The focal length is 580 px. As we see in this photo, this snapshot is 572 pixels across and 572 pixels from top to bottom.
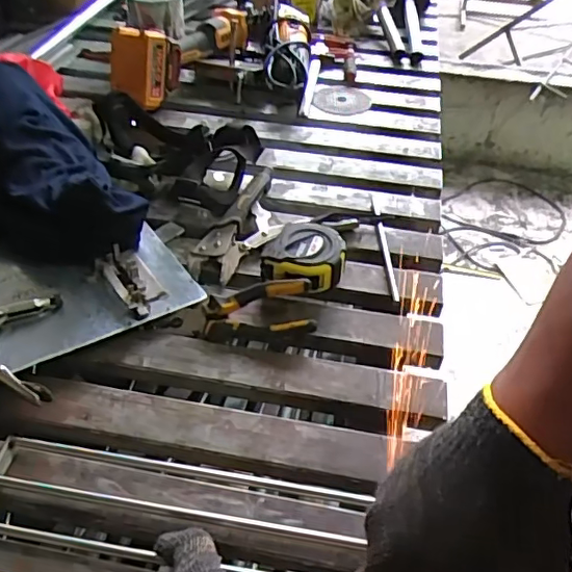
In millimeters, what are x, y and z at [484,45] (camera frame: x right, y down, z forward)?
(856, -1040, 2502)

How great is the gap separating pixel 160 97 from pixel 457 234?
1458mm

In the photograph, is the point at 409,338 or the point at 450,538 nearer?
the point at 450,538

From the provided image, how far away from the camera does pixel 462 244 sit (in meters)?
2.06

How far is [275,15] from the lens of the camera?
1.06m

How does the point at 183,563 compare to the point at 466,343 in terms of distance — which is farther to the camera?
the point at 466,343

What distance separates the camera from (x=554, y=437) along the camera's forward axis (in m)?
0.29

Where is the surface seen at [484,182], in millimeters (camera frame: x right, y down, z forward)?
(794, -415, 2320)

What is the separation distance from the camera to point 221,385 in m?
0.57

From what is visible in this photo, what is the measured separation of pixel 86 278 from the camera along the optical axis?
625 millimetres

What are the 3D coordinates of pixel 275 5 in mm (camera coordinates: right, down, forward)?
(-20, -520, 1074)

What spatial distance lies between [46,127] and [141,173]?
12.5 cm

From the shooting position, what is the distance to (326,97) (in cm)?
98.8

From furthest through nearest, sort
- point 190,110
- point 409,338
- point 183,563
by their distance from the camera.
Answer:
point 190,110, point 409,338, point 183,563

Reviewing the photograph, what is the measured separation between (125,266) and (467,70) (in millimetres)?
1951

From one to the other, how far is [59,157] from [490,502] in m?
0.61

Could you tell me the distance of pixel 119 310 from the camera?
59.7 cm

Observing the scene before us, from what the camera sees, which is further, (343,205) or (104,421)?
(343,205)

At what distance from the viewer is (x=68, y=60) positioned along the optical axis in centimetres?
103.0

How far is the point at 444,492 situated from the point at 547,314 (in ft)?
0.36

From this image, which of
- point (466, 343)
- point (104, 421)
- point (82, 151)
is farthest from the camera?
point (466, 343)

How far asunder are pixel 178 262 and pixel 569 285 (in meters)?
0.45

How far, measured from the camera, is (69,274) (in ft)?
2.08
